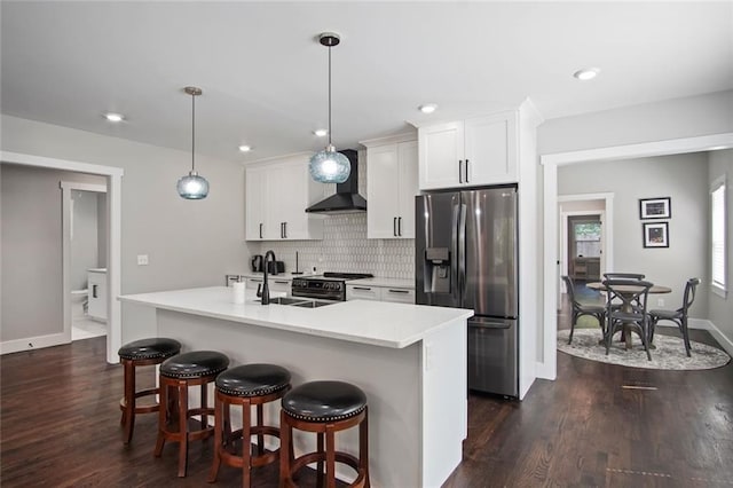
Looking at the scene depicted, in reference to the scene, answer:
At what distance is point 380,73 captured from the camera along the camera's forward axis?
2.88 meters

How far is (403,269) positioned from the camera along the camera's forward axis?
4.97 meters

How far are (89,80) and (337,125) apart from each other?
2079 mm

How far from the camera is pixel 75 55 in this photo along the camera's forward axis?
8.55 feet

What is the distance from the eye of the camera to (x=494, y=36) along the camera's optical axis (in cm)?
236

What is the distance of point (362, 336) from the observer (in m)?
1.87

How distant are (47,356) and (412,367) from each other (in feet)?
16.1

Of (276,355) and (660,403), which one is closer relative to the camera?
(276,355)

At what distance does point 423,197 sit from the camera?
12.7ft

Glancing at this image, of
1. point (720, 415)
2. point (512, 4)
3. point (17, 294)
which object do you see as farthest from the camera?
point (17, 294)

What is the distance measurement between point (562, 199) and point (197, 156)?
235 inches

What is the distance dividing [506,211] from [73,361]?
4.95 meters

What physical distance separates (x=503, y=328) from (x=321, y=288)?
84.7 inches

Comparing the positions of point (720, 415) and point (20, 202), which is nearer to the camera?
point (720, 415)

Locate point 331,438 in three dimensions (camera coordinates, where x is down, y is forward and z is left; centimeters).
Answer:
(88, 182, 16)

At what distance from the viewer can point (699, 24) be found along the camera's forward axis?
7.46 feet

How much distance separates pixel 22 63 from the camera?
8.96 feet

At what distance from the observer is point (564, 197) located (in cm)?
714

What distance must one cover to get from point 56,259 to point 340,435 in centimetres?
518

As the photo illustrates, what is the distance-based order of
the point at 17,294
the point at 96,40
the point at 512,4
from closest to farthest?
the point at 512,4
the point at 96,40
the point at 17,294

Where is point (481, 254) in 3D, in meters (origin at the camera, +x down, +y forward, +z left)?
(0.10, 3.57, -1.02)

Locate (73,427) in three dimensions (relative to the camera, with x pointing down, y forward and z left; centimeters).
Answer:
(133, 292, 211)

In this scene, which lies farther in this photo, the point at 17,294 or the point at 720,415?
the point at 17,294
